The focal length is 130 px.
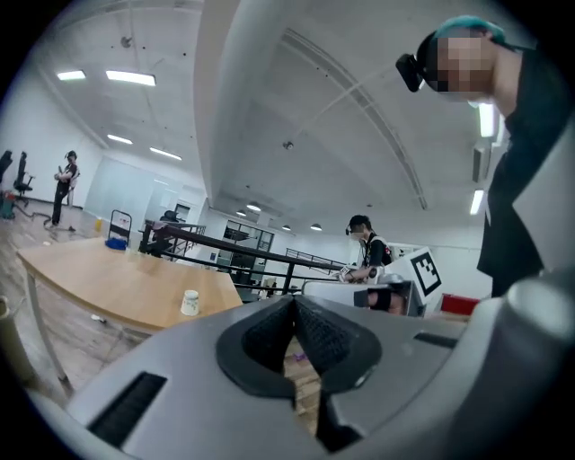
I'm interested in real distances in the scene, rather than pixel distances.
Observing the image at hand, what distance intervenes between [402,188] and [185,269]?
5067mm

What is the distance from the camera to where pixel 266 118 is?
2458 millimetres

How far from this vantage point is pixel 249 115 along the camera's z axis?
2420 millimetres

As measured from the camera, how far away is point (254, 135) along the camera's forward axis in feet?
9.902

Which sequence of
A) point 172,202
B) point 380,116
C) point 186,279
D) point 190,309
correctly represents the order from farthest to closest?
1. point 172,202
2. point 380,116
3. point 186,279
4. point 190,309

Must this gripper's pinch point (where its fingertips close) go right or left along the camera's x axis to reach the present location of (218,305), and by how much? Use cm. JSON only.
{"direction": "left", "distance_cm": 38.7}

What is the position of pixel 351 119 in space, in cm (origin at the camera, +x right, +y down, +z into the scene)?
(115.0, -204.6, 201.9)

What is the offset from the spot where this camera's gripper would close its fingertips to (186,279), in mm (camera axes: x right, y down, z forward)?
(-707, 292, 641)

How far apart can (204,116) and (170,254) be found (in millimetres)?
1478

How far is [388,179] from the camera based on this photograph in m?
3.212

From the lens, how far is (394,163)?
103.16 inches

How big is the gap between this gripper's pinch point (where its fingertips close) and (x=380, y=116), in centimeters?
269.5

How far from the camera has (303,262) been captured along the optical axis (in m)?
1.811

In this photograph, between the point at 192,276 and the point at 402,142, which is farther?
the point at 402,142

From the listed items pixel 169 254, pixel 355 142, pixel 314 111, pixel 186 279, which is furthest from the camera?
pixel 355 142

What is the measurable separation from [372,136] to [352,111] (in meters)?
0.690

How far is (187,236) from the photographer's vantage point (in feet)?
3.527

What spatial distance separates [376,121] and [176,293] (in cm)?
321.2

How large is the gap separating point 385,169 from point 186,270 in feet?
14.036

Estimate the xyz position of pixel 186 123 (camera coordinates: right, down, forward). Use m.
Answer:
(-3.215, -3.260, 2.945)

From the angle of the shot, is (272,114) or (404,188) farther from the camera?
(404,188)

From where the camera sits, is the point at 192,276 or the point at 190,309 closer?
the point at 190,309

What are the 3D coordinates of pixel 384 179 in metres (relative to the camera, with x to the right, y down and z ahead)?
(2.651, -1.404, 3.282)

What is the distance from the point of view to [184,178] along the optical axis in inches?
185.96

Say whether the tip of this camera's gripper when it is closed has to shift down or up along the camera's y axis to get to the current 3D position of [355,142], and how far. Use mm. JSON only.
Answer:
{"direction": "up", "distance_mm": 1951}

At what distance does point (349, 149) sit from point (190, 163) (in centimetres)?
616.5

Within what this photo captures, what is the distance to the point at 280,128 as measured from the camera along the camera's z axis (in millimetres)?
2677
